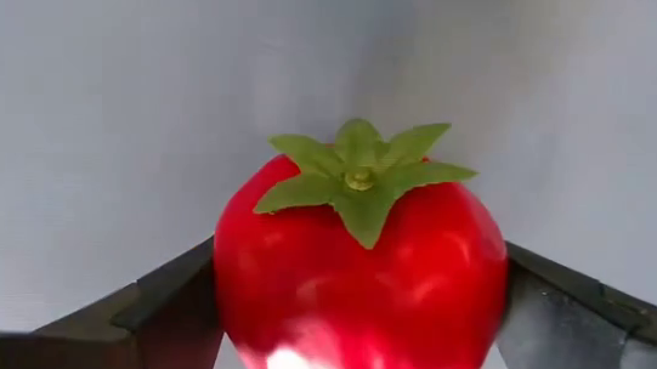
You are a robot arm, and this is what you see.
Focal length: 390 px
> How far away from the viewer does the spot at 558,331 sit?
7.3 cm.
> How far from the camera would you say the spot at 588,90 is?
13.9 cm.
> Looking at this photo, what's the depth of the spot at 547,307?
7.6 cm.
> How far off is the spot at 395,154 from the spot at 151,181?
7.2 cm.
> The spot at 547,307 is how far from the spot at 445,363?
2.2 cm.
> How far off is the spot at 445,363 from whoever took this picture?
7.5 cm.
> If I'm looking through this camera, how far away is the spot at 395,154?
8.9 cm.
> Estimate depth: the spot at 549,29.
13.1 cm.
